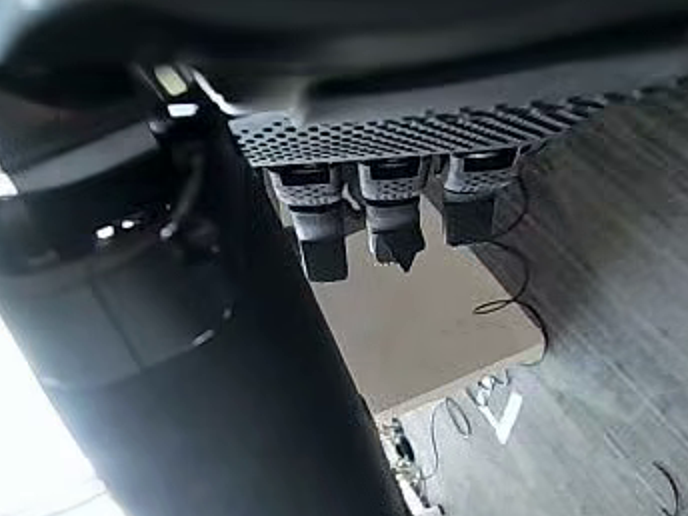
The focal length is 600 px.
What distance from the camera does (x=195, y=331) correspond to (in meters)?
0.055

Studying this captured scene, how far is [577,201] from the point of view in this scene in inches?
43.91

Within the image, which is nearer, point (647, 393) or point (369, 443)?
point (369, 443)

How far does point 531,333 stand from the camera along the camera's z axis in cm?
135.1

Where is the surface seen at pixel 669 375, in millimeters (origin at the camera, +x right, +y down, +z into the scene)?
(558, 204, 1051)

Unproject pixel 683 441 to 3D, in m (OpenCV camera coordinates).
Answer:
(0.599, 0.327, 1.071)

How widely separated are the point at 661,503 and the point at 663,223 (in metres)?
0.591

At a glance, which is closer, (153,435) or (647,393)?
(153,435)

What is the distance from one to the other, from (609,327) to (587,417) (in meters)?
0.274

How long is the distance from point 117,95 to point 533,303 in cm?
137.7

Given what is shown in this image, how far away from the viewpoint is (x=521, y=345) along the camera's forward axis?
52.32 inches

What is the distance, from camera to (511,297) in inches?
55.41

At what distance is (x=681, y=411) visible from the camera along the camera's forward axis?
3.440ft

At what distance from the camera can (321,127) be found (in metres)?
0.069

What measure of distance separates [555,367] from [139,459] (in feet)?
4.608

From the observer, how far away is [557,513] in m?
1.578

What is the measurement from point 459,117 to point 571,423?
1.444m

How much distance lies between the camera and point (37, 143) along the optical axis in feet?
0.174

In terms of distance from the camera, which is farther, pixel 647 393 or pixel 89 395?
pixel 647 393

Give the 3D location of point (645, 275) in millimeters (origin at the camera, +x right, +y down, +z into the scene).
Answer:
(497, 32, 1027)

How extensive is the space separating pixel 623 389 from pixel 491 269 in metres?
0.415
